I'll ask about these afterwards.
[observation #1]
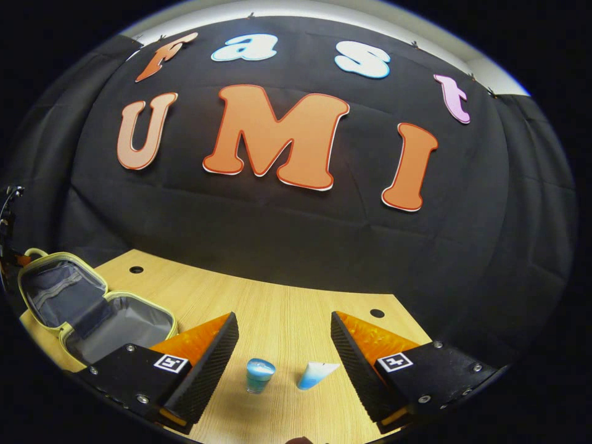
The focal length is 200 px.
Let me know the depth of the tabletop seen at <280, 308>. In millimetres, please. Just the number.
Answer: 487
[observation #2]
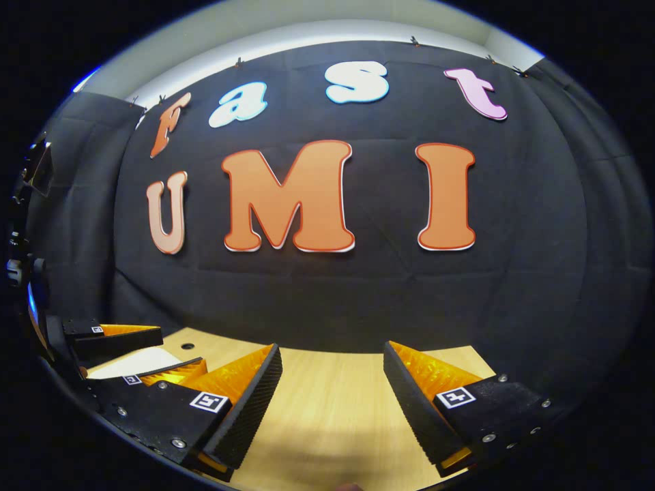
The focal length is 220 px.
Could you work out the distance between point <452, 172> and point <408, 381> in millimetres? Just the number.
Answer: 499
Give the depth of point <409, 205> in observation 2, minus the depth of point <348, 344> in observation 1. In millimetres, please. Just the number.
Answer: 358
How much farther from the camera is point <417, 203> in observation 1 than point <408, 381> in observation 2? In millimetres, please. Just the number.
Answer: 415
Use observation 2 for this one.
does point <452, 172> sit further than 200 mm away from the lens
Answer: yes
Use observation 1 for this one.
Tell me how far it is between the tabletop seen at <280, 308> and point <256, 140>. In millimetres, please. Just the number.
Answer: 504
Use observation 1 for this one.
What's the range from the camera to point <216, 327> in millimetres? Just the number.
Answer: 111
